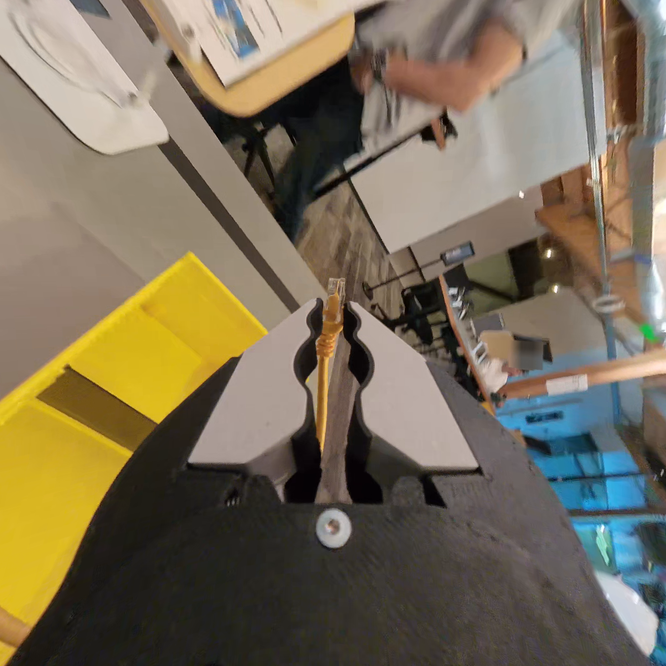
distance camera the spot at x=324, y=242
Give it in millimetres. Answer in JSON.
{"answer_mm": 2779}
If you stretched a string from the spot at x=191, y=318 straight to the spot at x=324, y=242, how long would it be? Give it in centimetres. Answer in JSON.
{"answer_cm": 259.0}
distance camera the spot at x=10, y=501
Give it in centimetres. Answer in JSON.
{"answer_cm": 20.5}
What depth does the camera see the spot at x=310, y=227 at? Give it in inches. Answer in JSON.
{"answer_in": 103.0}
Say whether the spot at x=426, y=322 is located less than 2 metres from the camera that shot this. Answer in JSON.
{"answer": false}
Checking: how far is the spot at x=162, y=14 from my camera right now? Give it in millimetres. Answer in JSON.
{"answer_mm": 276}
